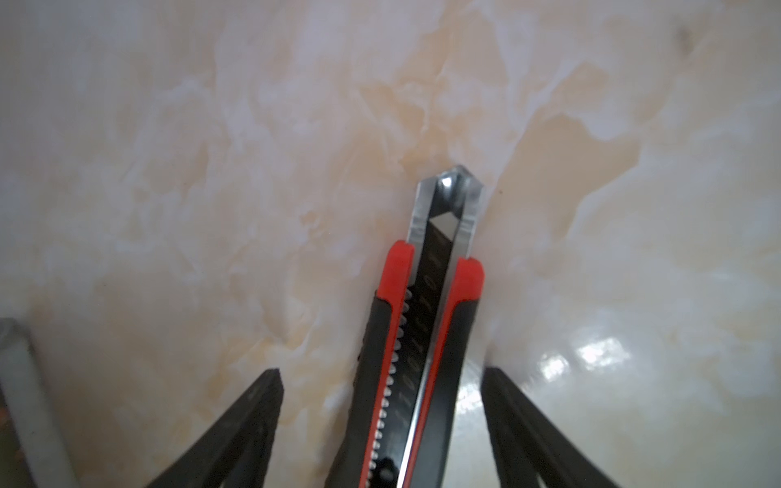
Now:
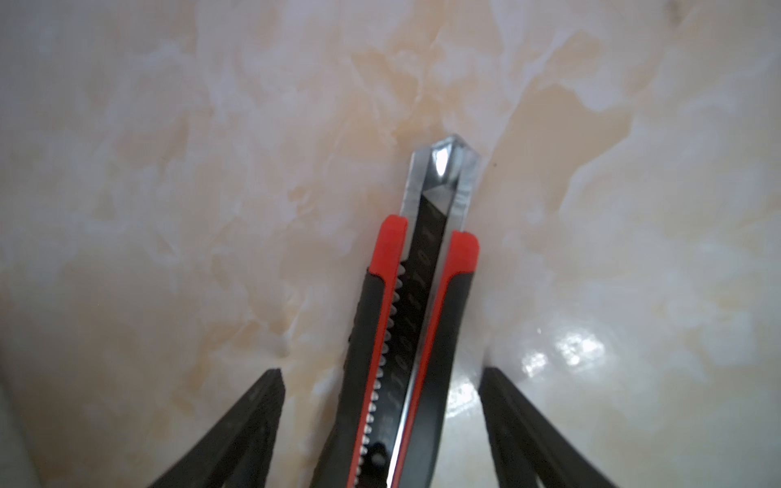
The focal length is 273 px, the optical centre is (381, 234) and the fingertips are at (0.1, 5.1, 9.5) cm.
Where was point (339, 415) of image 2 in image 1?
[349, 432]
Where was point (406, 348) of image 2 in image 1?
[414, 368]
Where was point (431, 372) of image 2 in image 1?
[437, 392]
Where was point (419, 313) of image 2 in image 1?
[425, 335]
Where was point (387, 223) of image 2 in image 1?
[394, 250]
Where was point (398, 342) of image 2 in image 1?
[405, 362]
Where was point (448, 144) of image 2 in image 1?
[453, 174]
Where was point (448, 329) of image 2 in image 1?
[454, 353]
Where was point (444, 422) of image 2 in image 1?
[450, 441]
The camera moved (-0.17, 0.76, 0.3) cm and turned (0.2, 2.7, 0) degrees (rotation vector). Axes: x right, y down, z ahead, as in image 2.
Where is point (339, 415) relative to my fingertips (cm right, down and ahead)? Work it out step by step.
In image 1: (349, 432)
Lens distortion: small, but non-square pixels can throw off triangulation
Depth ≈ 8.8 cm
Right of the camera ≈ -1.4 cm
Down from the camera ≈ 5.5 cm
Offset = (right, down, depth) - fingertips = (-1.4, 5.5, 8.8) - (0.1, 5.1, 9.5) = (-1.5, 0.4, -0.7) cm
Would the fingertips close on that exact spot? yes
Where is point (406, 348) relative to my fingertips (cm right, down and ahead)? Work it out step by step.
In image 1: (414, 368)
Lens distortion: small, but non-square pixels can throw off triangulation
Depth ≈ 8.5 cm
Right of the camera ≈ 0.8 cm
Down from the camera ≈ 3.3 cm
Offset = (right, down, depth) - fingertips = (0.8, 3.3, 8.5) - (0.1, 5.1, 9.5) = (0.7, -1.8, -1.0) cm
Would the fingertips close on that exact spot? no
